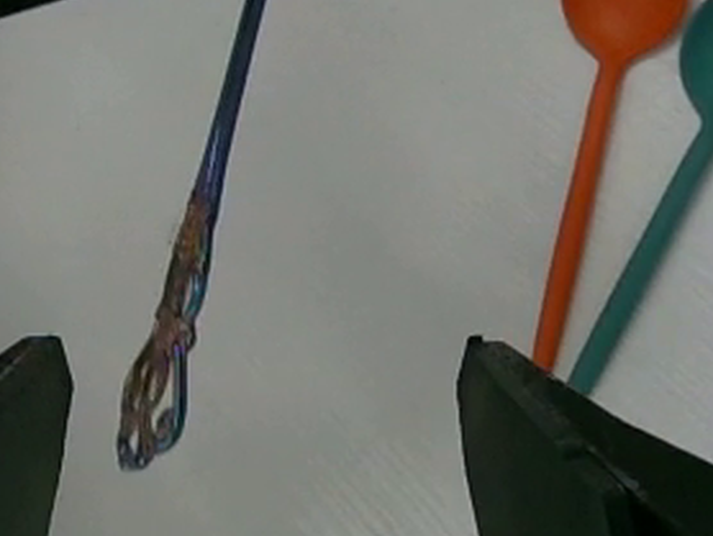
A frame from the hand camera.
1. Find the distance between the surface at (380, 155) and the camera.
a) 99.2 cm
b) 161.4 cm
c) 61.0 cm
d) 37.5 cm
d)
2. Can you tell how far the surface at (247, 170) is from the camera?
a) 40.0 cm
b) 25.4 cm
a)
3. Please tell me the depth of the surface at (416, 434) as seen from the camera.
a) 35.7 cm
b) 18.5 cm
a)
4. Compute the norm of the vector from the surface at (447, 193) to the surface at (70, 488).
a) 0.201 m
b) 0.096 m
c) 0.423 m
a)
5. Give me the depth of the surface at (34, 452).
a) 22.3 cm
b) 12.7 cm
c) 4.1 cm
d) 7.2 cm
b)
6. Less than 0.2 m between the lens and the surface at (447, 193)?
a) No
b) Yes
a)
